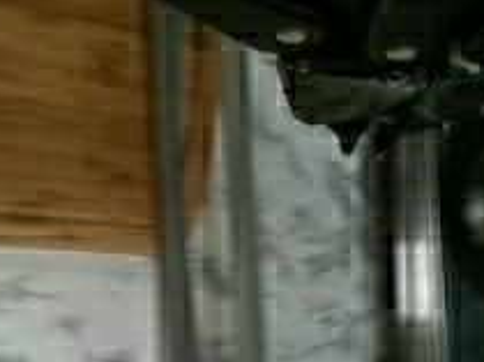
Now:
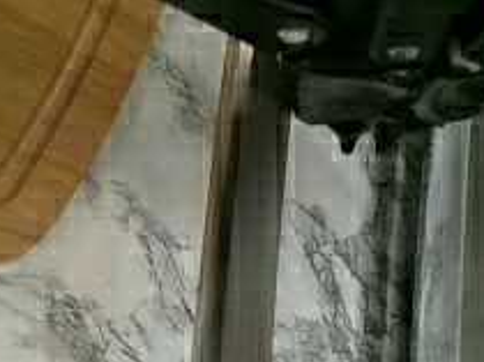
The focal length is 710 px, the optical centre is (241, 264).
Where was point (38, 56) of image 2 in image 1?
[165, 139]
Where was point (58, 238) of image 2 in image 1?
[194, 227]
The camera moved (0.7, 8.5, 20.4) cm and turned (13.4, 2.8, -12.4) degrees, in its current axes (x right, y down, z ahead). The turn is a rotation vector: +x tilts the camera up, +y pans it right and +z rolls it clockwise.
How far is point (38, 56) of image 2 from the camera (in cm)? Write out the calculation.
Same point in image 1: (165, 139)
Lens distortion: small
With the camera's turn undone = (165, 139) rotated by (-13.4, -2.8, 12.4) degrees = (142, 288)
Shift in y = 288 − 56 = 232 px
Pixels from centre = 288 − 264 = 24 px
Depth = (focal length × move down − pixels from centre × move ahead) ÷ shift = (710 × 8.5 − 24 × 20.4) ÷ 232 = (6035 − 489.6) ÷ 232 = 5545.4 ÷ 232 = 23.9 cm
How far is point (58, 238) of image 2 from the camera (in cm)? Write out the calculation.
Same point in image 1: (194, 227)
Lens distortion: small
With the camera's turn undone = (194, 227) rotated by (-13.4, -2.8, 12.4) degrees = (149, 380)
Shift in y = 380 − 238 = 142 px
Pixels from centre = 380 − 264 = 116 px
Depth = (focal length × move down − pixels from centre × move ahead) ÷ shift = (710 × 8.5 − 116 × 20.4) ÷ 142 = (6035 − 2366.4) ÷ 142 = 3668.6 ÷ 142 = 25.8 cm
